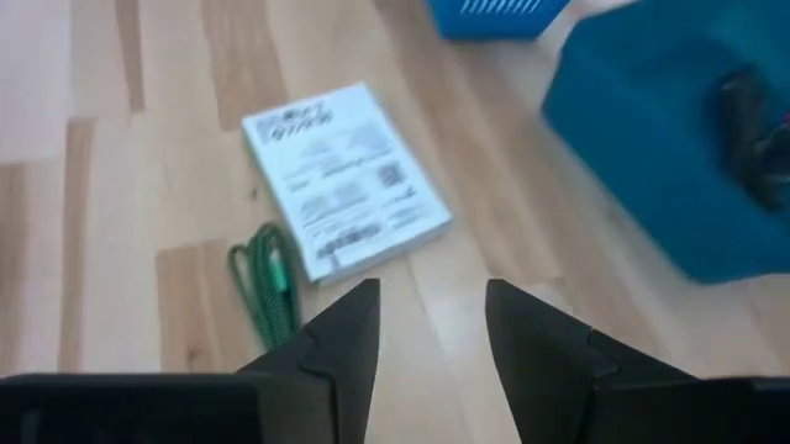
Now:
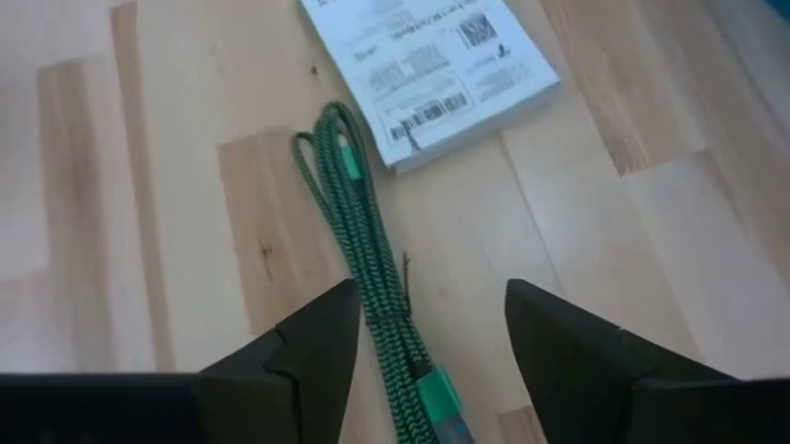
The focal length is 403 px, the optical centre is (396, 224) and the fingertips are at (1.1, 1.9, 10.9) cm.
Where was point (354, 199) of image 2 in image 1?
[281, 308]
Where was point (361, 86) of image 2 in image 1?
[294, 212]
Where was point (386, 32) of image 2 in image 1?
[318, 170]
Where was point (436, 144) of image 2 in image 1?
[354, 264]
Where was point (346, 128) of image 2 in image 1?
[278, 244]
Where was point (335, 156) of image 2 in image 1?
[267, 266]
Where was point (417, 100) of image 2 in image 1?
[340, 227]
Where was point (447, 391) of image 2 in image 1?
out of view
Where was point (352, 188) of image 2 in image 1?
[279, 297]
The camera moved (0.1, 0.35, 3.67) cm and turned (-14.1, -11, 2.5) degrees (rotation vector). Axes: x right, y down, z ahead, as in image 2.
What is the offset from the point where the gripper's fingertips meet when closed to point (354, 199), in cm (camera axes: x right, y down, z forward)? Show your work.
In image 1: (281, 308)
Lens distortion: small, but the shift is too small to rely on once the turn is undone
Depth by eye ≈ 17.4 cm
Right of the camera = (x - centre x) × depth / focal length = (354 - 396) × 17.4 / 403 = -1.8 cm
Down from the camera = (y - centre y) × depth / focal length = (199 - 224) × 17.4 / 403 = -1.1 cm
From the fingertips = (right, down, depth) - fingertips = (-1.8, -1.1, 17.4) - (1.1, 1.9, 10.9) = (-2.9, -3.0, 6.5) cm
Between the fingers? no
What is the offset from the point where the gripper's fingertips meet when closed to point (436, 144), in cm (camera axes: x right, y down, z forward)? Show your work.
In image 1: (354, 264)
Lens distortion: small
Corrected for the turn = (354, 264) rotated by (14.1, 11, -2.5) degrees = (432, 164)
Parallax in y = 164 - 144 = 20 px
Pixels from centre = 164 - 224 = -60 px
Depth = (focal length × move down - pixels from centre × move ahead) / parallax = (403 × 0.35 - (-60) × 3.67) / 20 = (141.05 - (-220.2)) / 20 = 361.25 / 20 = 18.1 cm
Right of the camera = (x - centre x) × depth / focal length = (436 - 396) × 18.1 / 403 = 1.8 cm
Down from the camera = (y - centre y) × depth / focal length = (144 - 224) × 18.1 / 403 = -3.6 cm
From the fingertips = (right, down, depth) - fingertips = (1.8, -3.6, 18.1) - (1.1, 1.9, 10.9) = (0.7, -5.5, 7.2) cm
Between the fingers? no
